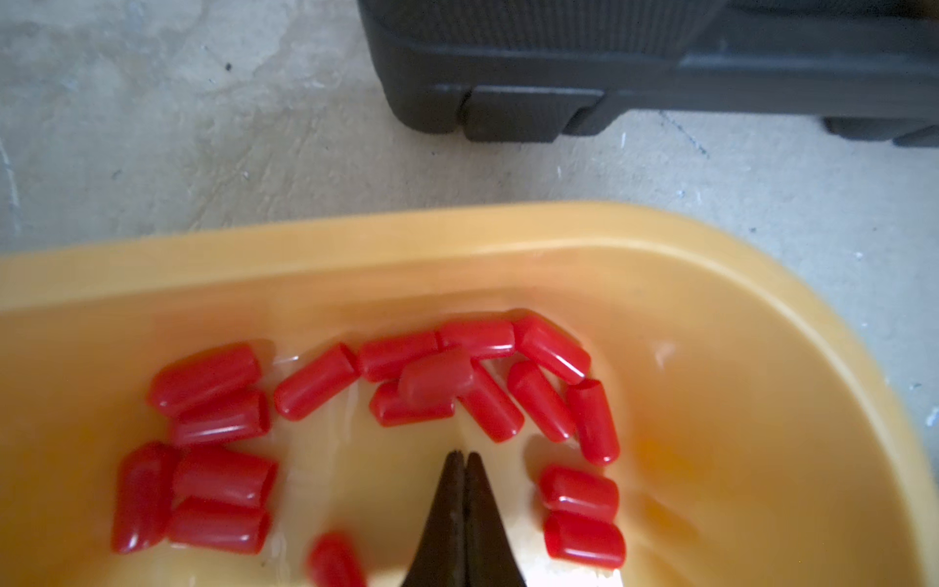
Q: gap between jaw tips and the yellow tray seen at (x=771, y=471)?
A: About 6.8 cm.
